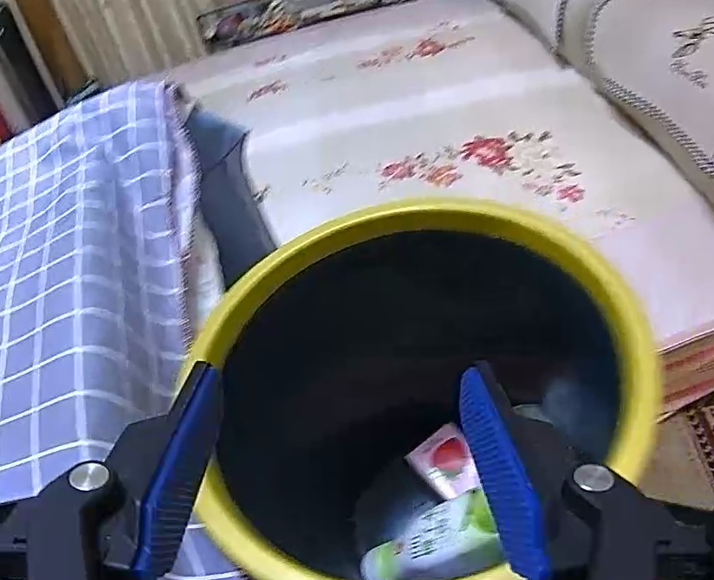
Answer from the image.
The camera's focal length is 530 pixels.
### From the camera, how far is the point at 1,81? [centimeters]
192.9 centimeters or so.

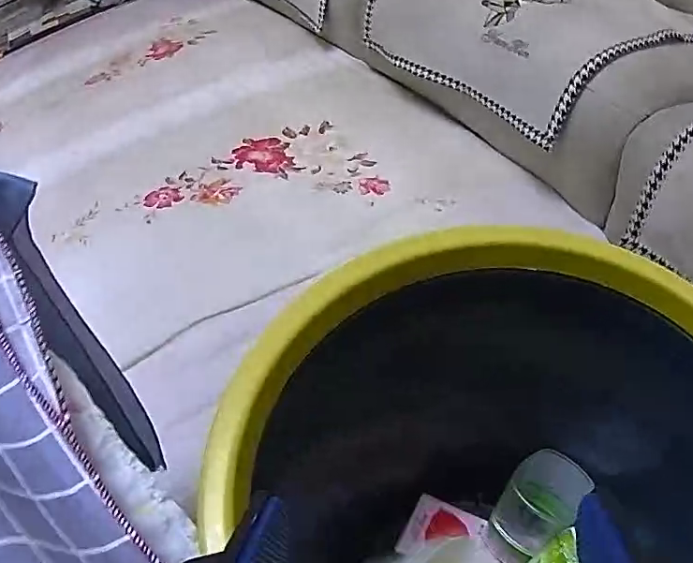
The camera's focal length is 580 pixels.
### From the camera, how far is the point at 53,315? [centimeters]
39.8 centimeters or so.

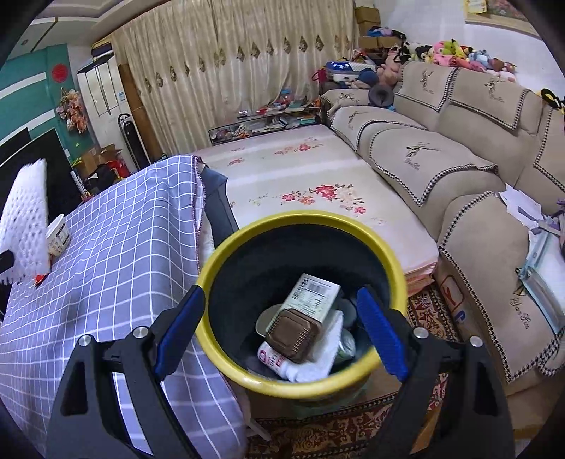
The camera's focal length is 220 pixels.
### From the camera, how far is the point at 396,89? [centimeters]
144.4 centimeters or so.

